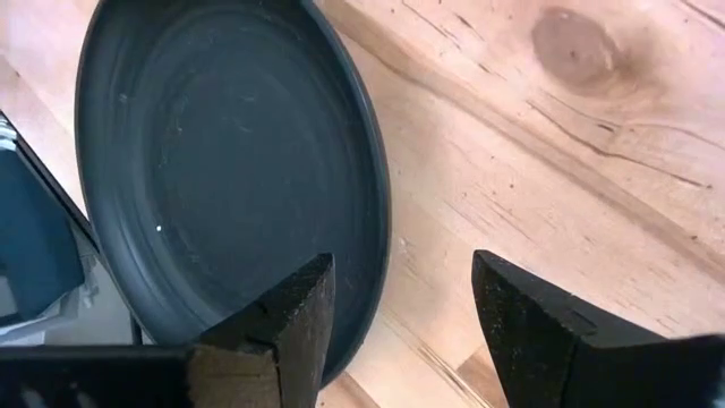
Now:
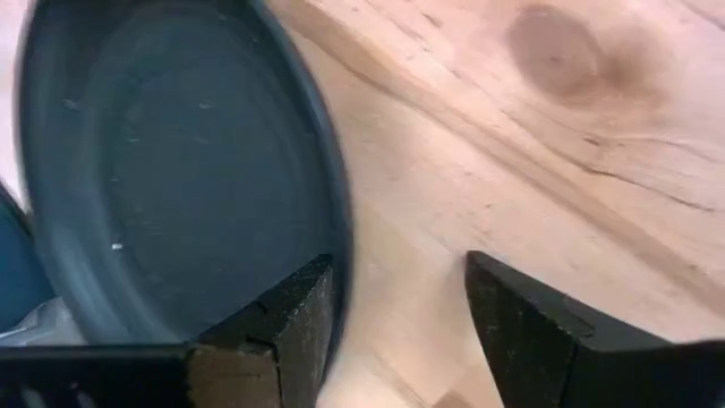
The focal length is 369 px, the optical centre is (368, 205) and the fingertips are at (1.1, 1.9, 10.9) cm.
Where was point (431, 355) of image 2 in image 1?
[455, 322]
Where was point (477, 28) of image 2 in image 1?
[503, 28]
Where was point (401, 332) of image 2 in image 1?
[428, 303]
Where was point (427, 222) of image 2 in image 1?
[454, 201]
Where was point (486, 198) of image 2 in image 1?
[509, 179]
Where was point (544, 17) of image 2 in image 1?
[564, 18]
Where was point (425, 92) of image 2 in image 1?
[454, 84]
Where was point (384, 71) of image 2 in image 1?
[417, 66]
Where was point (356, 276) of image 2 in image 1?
[388, 251]
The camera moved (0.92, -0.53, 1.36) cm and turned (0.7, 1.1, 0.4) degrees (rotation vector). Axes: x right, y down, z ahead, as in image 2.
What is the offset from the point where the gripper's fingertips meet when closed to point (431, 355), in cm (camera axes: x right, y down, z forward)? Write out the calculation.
In image 1: (455, 322)
Lens distortion: small
Corrected for the turn = (455, 322) rotated by (-0.7, -1.1, -0.4) degrees = (449, 326)
Shift in y = 326 - 355 = -29 px
Pixels from centre = 326 - 205 = 121 px
Depth = (focal length · move down - pixels from centre · move ahead) / shift = (369 · (-0.53) - 121 · 1.36) / (-29) = (-195.57 - 164.56) / (-29) = -360.13 / (-29) = 12.4 cm
Right of the camera = (x - centre x) · depth / focal length = (431 - 368) · 12.4 / 369 = 2.1 cm
Down from the camera = (y - centre y) · depth / focal length = (355 - 205) · 12.4 / 369 = 5.0 cm
Offset = (right, down, depth) - fingertips = (2.1, 5.0, 12.4) - (1.1, 1.9, 10.9) = (1.0, 3.1, 1.5) cm
Is that point where the fingertips would close? no
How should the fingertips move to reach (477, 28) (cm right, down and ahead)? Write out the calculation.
In image 1: (503, 28)
Lens distortion: small, but the shift is too small to rely on once the turn is undone
Depth by eye ≈ 9.8 cm
Right of the camera = (x - centre x) · depth / focal length = (477 - 368) · 9.8 / 369 = 2.9 cm
Down from the camera = (y - centre y) · depth / focal length = (28 - 205) · 9.8 / 369 = -4.7 cm
Offset = (right, down, depth) - fingertips = (2.9, -4.7, 9.8) - (1.1, 1.9, 10.9) = (1.8, -6.6, -1.1) cm
Is that point where the fingertips would close? no
